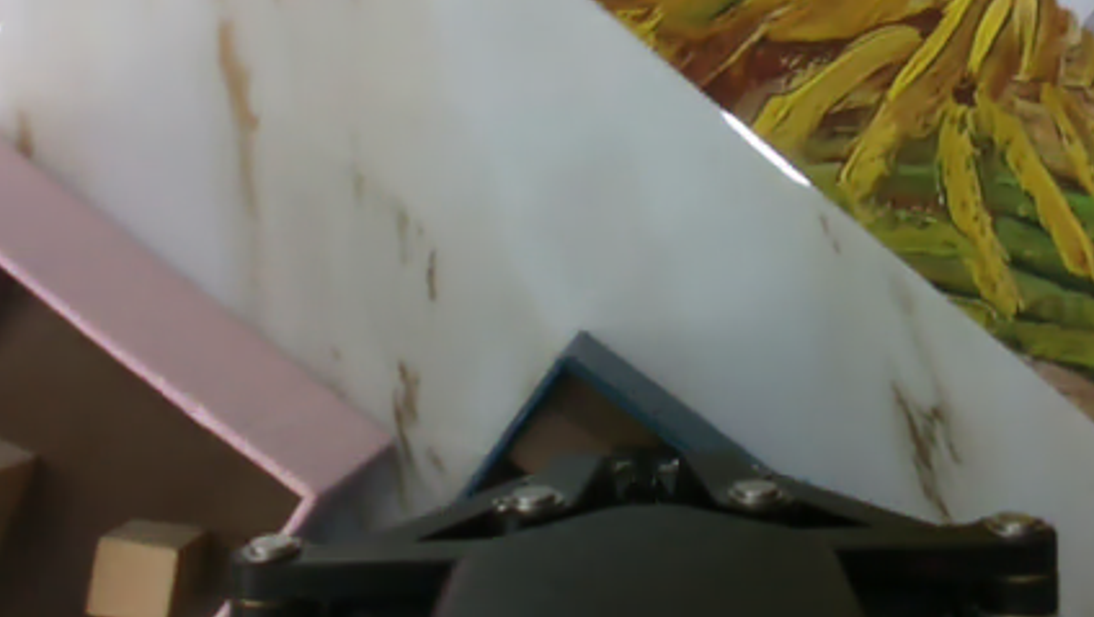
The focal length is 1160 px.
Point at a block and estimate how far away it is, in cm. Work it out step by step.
Pixel: (150, 553)
Edge pixels: (94, 570), (199, 570)
Size in the image = 199 − 94 = 105 px
Real size ≈ 2.3 cm
Depth = focal length × real size / size in the image = 1160 × 2.3 / 105 = 25.4 cm
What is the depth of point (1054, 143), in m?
0.296
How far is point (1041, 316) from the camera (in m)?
0.292
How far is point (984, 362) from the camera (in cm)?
29.0
